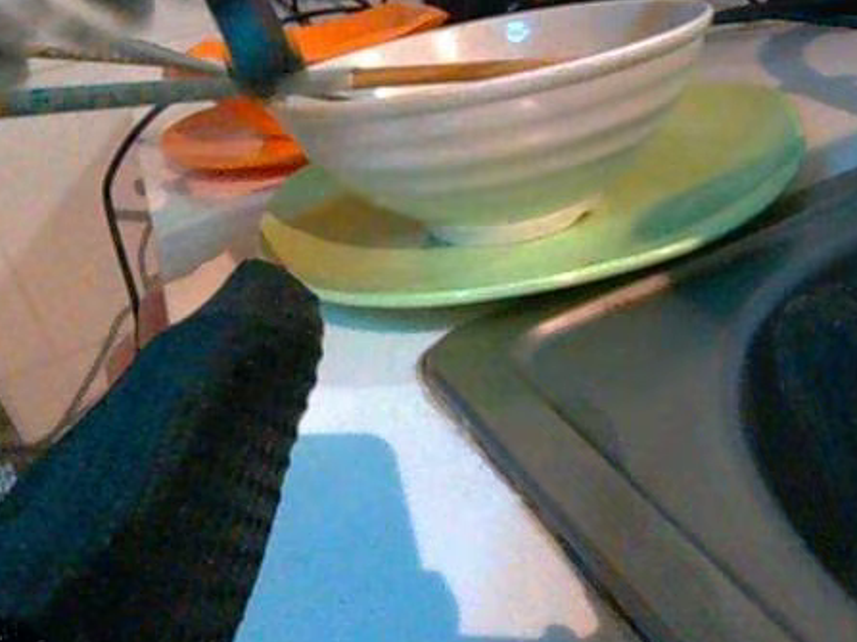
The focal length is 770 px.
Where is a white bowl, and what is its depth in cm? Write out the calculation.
Pixel: (501, 160)
Edges: (315, 163), (677, 97)
Apparent size = √((677 - 315)² + (163 - 97)²) = 368 px
True size ≈ 11.6 cm
Depth = focal length · true size / apparent size = 770 · 11.6 / 368 = 24.3 cm
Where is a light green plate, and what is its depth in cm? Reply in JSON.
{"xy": [723, 156], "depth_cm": 30.0}
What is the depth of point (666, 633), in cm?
13.1
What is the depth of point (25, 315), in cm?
79.4
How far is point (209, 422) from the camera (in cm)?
6.7
